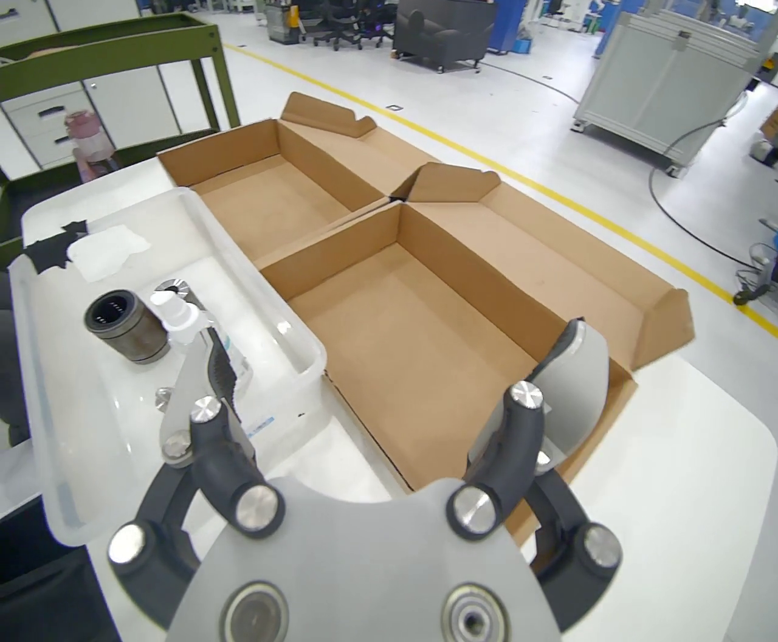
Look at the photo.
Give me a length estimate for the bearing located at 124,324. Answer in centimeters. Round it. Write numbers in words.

eight centimetres

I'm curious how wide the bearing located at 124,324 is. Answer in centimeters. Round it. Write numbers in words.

five centimetres

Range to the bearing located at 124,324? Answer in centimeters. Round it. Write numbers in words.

twenty-seven centimetres

